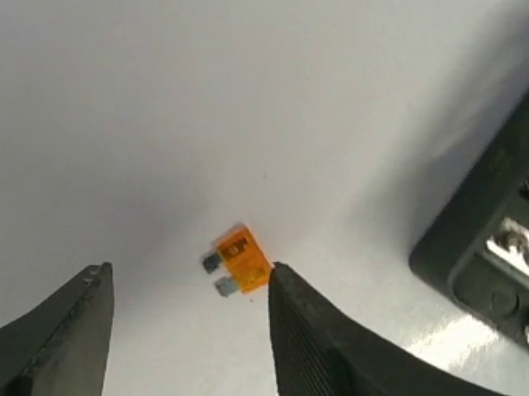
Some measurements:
Along the gripper's forward direction, how far do the fingertips have left to the tiny orange fuse at [236, 251] (cm)? Leave out the unit.
2.7

If the gripper were to line up with the tiny orange fuse at [236, 251], would it shift left or right?
right

